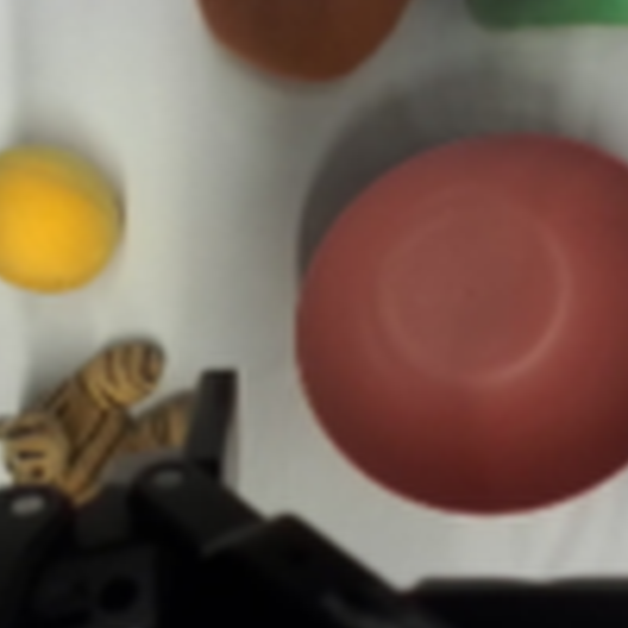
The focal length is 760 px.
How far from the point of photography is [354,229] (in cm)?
33.4

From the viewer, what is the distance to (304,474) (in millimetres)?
425

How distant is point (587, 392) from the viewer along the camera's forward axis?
0.38 metres

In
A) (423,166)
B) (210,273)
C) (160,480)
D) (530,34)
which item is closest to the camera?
(160,480)

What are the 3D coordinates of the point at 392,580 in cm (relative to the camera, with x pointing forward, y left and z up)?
(44.8, -4.6, -15.5)

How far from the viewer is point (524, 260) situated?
1.244 ft

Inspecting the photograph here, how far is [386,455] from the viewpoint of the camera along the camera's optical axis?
36.6 cm

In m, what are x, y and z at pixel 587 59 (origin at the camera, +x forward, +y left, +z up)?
(0.353, -0.128, 0.120)

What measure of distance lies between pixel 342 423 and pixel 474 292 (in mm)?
97

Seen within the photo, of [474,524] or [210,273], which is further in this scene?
[474,524]

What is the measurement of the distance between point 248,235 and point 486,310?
0.417 feet

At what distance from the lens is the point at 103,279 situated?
1.276 feet

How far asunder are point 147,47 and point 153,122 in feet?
0.11

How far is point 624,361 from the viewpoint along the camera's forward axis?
36.3cm

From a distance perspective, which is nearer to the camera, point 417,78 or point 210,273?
point 417,78

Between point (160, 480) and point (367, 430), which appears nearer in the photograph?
point (160, 480)

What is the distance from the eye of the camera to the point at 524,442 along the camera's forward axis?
38.5 centimetres

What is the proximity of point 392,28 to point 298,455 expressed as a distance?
8.99 inches

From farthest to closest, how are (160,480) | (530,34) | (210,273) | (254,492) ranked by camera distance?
1. (254,492)
2. (210,273)
3. (530,34)
4. (160,480)

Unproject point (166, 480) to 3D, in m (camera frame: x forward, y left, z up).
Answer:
(0.107, 0.021, -0.023)

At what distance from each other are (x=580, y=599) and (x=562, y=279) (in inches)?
12.33

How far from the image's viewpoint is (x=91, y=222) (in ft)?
1.09

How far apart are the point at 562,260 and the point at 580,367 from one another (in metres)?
0.06
